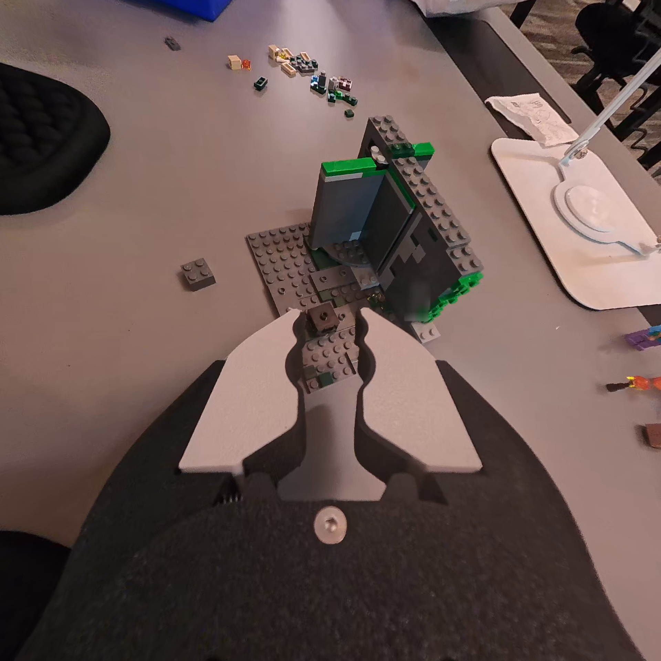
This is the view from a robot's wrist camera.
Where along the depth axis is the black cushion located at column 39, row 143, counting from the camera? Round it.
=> 19cm
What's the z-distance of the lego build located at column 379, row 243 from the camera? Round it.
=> 20cm
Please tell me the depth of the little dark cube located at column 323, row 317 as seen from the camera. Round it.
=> 18cm
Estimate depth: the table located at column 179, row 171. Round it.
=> 23cm
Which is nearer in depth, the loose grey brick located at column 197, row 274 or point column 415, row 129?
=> the loose grey brick located at column 197, row 274
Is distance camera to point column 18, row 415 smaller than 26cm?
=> yes
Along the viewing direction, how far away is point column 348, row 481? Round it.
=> 16cm
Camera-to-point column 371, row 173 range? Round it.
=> 16cm
